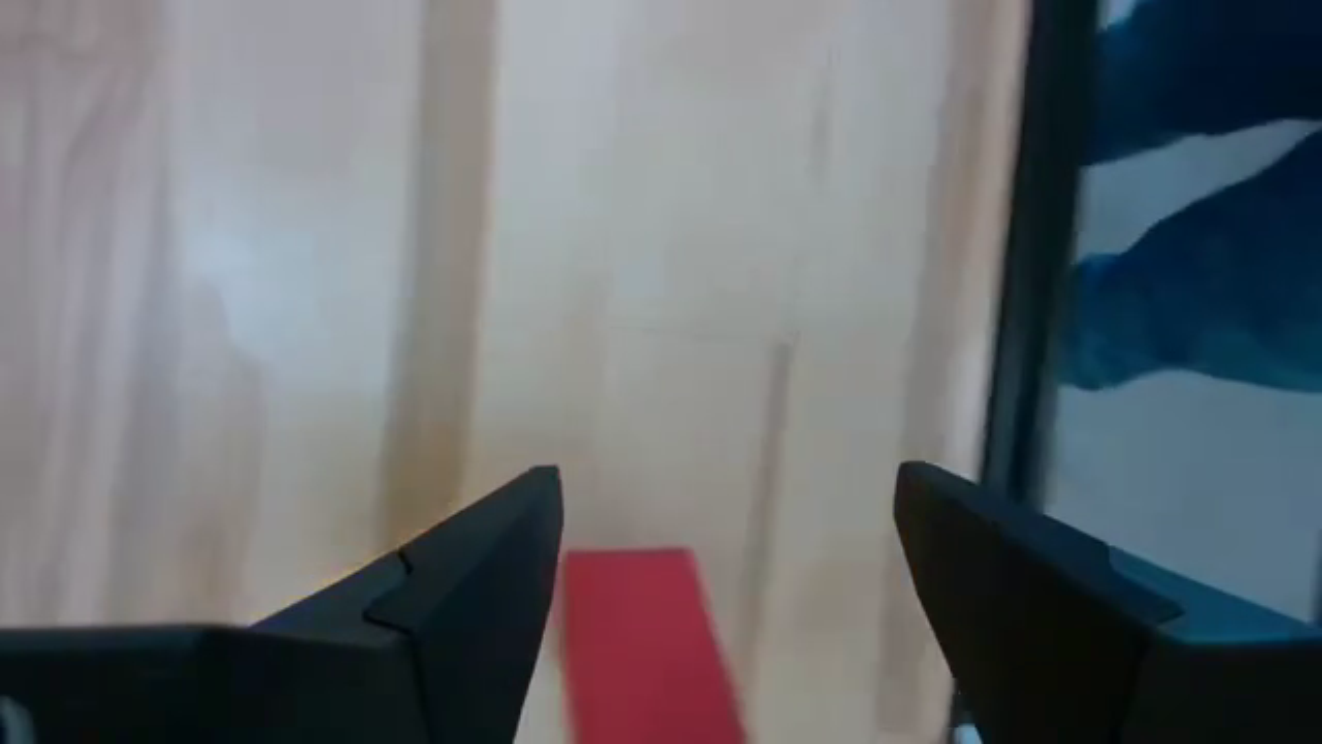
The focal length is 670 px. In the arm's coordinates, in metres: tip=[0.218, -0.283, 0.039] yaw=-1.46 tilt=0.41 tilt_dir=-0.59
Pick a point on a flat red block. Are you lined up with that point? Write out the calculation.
Flat red block: pixel (645, 652)
Where the gripper would land: (659, 454)
Offset right in the picture ≈ -0.010 m
Offset up in the picture ≈ -0.033 m
Picture right, in the arm's axes = (cos(yaw), sin(yaw)) = (cos(-1.46), sin(-1.46)) = (0.111, -0.994)
Picture up, in the arm's axes = (-sin(yaw), cos(yaw)) = (0.994, 0.111)
Move = offset right * picture right + offset up * picture up = -0.010 * (0.111, -0.994) + (-0.033) * (0.994, 0.111) = (-0.034, 0.006) m
Goal = tip + move = (0.218, -0.283) + (-0.034, 0.006) = (0.184, -0.277) m
Distance to move = sqrt((-0.034)^2 + 0.006^2) = 0.035 m
Lined up (within 0.02 m)? 0.035 >= 0.02, so no
